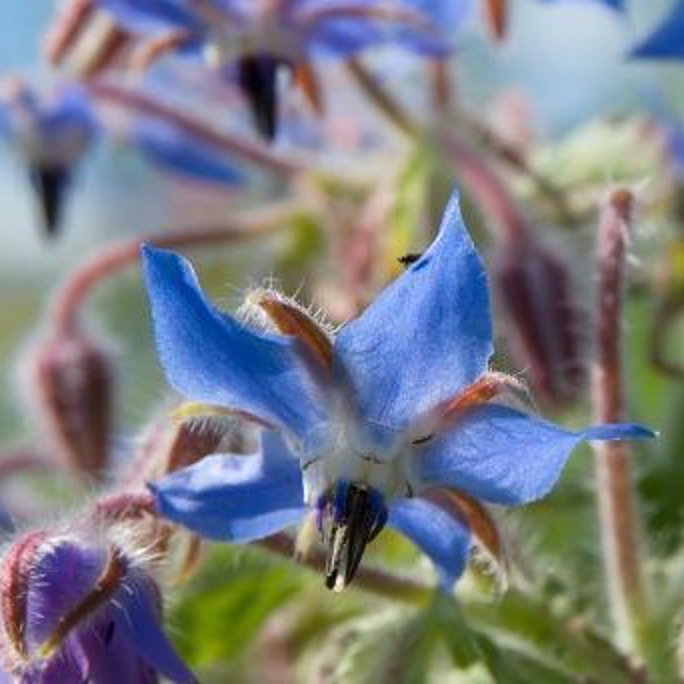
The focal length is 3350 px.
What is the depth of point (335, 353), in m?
0.164
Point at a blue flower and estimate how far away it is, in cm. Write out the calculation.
Position in the image: (357, 413)
Edge pixels: (169, 381), (649, 433)
Apparent size = √((649 − 169)² + (433 − 381)²) = 483 px
Actual size ≈ 2.4 cm
Distance from the camera = focal length × actual size ÷ apparent size = 3350 × 2.4 ÷ 483 = 16.6 cm
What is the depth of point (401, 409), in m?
0.165
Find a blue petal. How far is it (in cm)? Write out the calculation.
Position in the image: (421, 333)
Edge pixels: (369, 423), (471, 237)
Apparent size = √((471 − 369)² + (423 − 237)²) = 212 px
Actual size ≈ 1.0 cm
Distance from the camera = focal length × actual size ÷ apparent size = 3350 × 1.0 ÷ 212 = 15.8 cm
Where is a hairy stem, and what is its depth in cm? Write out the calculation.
Position in the image: (613, 411)
Edge pixels: (613, 195), (633, 651)
Apparent size = √((633 − 613)² + (651 − 195)²) = 456 px
Actual size ≈ 2.5 cm
Distance from the camera = focal length × actual size ÷ apparent size = 3350 × 2.5 ÷ 456 = 18.4 cm
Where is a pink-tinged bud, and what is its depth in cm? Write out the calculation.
Position in the image: (541, 317)
Edge pixels: (519, 235), (565, 401)
Apparent size = √((565 − 519)² + (401 − 235)²) = 172 px
Actual size ≈ 1.1 cm
Distance from the camera = focal length × actual size ÷ apparent size = 3350 × 1.1 ÷ 172 = 21.4 cm
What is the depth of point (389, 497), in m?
0.166
